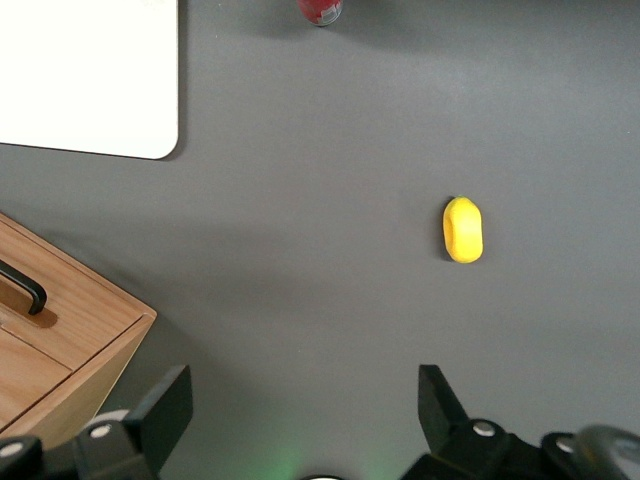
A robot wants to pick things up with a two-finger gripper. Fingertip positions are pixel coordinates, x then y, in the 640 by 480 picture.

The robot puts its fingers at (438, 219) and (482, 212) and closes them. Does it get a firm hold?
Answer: Yes

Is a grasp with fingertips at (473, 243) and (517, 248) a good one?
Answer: No

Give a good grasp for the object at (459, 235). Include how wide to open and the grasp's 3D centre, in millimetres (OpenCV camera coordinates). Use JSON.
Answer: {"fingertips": [[438, 228], [483, 233]], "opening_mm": 58, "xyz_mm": [176, -12, 497]}

